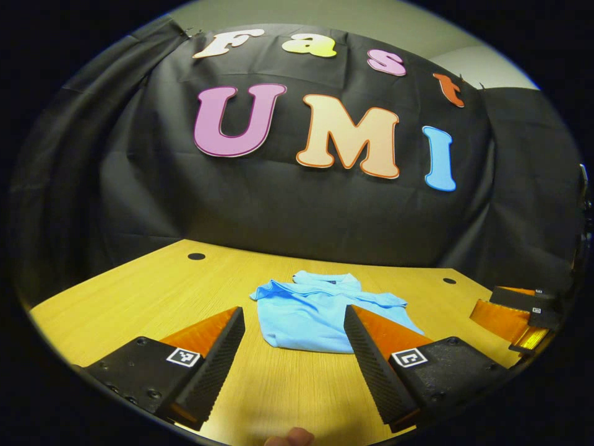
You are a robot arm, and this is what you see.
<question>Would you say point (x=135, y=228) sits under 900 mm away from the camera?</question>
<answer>Yes.</answer>
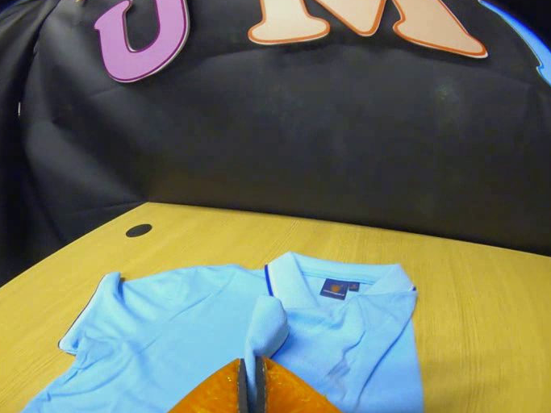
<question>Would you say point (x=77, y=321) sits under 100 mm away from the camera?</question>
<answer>No.</answer>
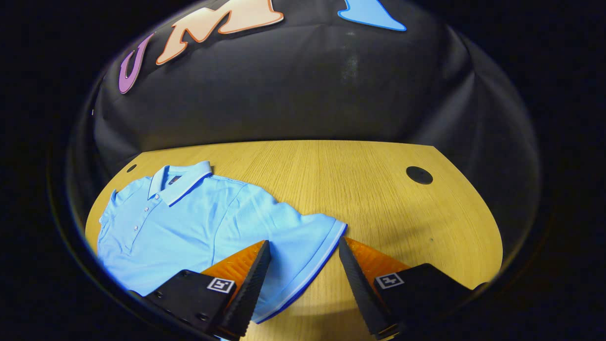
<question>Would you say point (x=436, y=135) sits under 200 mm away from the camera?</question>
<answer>No.</answer>
